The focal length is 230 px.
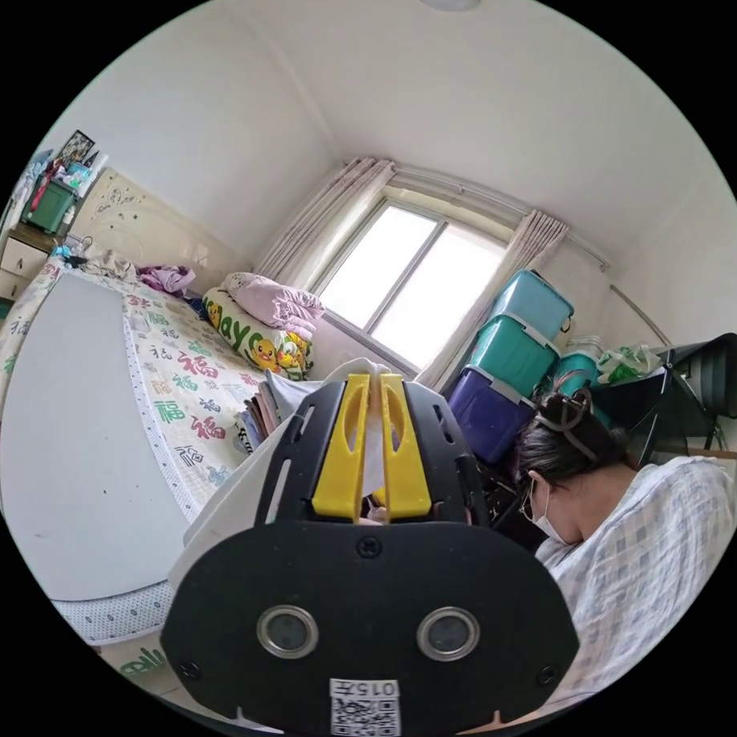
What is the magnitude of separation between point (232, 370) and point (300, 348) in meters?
0.588

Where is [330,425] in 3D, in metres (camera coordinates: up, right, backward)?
(-0.023, -0.015, -0.089)

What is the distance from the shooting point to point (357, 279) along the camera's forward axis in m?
2.267

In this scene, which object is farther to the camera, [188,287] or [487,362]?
[188,287]

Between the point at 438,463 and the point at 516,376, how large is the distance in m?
1.173

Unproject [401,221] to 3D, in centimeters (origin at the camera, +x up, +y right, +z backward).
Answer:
(166.4, 36.2, -221.5)

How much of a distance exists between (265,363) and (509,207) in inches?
101.51

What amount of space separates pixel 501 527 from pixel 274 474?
118.0 cm

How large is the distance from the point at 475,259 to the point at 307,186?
225.8cm

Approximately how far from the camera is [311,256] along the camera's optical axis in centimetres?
201.6

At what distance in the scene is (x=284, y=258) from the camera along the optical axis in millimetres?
2100

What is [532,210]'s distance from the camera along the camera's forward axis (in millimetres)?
1470

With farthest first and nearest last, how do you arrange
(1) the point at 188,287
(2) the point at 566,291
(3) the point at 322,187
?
(3) the point at 322,187
(1) the point at 188,287
(2) the point at 566,291

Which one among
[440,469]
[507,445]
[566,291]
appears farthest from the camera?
[566,291]

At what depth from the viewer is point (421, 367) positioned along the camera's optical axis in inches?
75.47

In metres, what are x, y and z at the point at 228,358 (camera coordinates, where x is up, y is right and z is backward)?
(0.069, -0.902, -1.290)

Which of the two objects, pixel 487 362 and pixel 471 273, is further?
pixel 471 273

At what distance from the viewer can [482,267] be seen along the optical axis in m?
1.853

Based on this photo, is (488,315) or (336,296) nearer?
(488,315)

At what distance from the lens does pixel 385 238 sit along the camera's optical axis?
7.346 feet

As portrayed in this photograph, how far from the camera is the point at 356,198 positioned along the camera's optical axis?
1.991 meters

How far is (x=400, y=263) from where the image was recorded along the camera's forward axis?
6.983 ft

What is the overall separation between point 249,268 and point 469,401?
273.3 centimetres
